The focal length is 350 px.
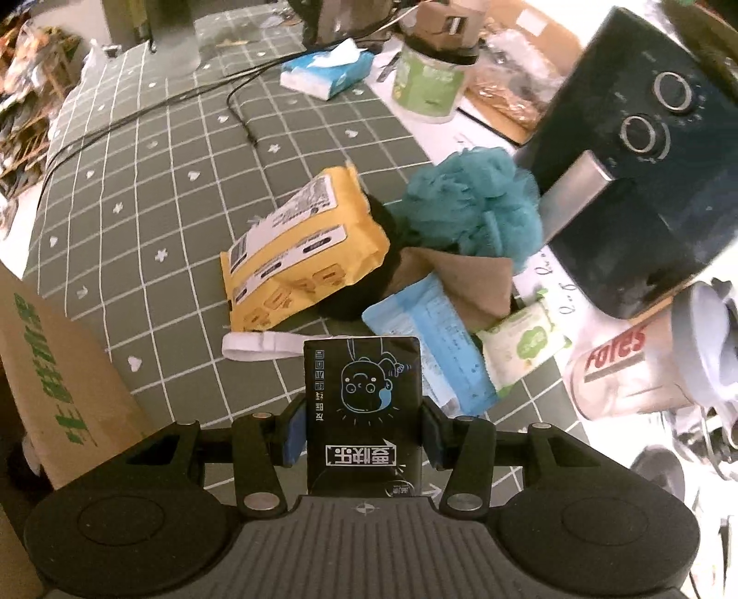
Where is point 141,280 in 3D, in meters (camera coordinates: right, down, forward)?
(-0.205, -0.035, 0.269)

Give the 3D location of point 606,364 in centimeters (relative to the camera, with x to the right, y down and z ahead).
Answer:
(19.7, 3.7, 23.1)

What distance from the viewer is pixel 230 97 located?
0.373 m

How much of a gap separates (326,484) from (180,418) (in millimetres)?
176

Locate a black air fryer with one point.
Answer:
(646, 161)

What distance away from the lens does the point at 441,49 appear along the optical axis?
295 millimetres

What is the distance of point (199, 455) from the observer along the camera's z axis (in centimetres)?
7.8

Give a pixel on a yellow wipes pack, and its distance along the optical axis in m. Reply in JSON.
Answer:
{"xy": [295, 258], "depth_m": 0.213}

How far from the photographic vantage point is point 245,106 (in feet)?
1.205

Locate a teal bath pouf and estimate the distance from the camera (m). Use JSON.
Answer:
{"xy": [475, 203], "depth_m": 0.243}

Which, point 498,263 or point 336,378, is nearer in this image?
point 336,378

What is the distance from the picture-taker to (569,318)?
314 mm

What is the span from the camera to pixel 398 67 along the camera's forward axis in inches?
13.78

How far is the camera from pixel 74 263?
0.866ft

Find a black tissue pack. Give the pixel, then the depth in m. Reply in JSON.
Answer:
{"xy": [365, 406], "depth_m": 0.124}

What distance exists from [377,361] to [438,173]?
190 millimetres

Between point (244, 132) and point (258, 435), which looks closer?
point (258, 435)

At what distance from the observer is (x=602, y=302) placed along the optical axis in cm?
30.5

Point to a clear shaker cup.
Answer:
[637, 369]

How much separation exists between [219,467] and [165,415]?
0.060m

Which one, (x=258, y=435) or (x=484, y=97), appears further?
(x=484, y=97)

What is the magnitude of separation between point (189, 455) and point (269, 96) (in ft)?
1.508

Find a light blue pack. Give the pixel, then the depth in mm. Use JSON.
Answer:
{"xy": [429, 341], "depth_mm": 260}
